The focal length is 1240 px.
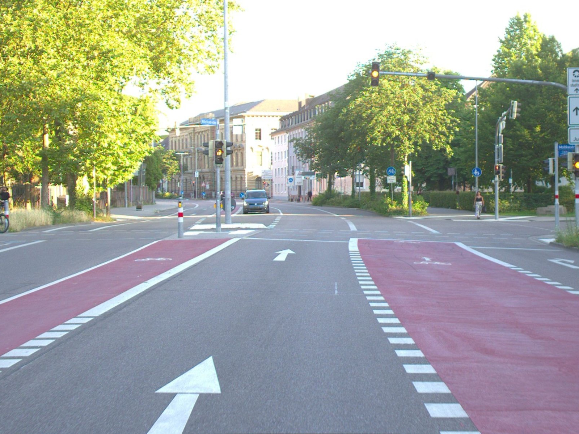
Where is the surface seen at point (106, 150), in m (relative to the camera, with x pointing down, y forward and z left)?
(-3.84, 72.09, 10.65)

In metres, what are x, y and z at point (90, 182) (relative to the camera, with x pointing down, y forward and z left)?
(-1.97, 70.62, 11.31)

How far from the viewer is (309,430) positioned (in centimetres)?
775

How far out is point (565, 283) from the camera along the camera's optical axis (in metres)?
21.0

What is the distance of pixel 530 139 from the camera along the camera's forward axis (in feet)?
252

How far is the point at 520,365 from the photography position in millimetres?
10639

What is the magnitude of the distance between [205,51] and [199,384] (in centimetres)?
6231

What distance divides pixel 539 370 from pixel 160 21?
62.4 metres

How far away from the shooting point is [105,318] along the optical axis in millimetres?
14088

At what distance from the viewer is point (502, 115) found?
7906 cm

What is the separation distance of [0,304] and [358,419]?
901 centimetres

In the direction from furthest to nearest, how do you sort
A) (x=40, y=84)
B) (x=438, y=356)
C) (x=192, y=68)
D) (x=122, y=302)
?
(x=192, y=68) > (x=40, y=84) > (x=122, y=302) > (x=438, y=356)

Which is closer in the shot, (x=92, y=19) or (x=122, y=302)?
(x=122, y=302)

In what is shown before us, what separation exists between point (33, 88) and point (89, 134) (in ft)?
46.0

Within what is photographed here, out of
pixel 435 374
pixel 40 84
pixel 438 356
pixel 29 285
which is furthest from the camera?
pixel 40 84

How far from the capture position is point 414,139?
2999 inches

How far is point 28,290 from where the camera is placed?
17.9 m

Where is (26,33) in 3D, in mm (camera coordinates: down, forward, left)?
(-8435, 57272, 12100)

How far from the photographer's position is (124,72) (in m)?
69.3

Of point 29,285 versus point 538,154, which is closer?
point 29,285

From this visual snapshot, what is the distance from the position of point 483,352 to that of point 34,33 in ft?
159

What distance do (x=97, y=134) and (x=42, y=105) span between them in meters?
11.7

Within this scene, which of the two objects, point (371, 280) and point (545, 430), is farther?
point (371, 280)
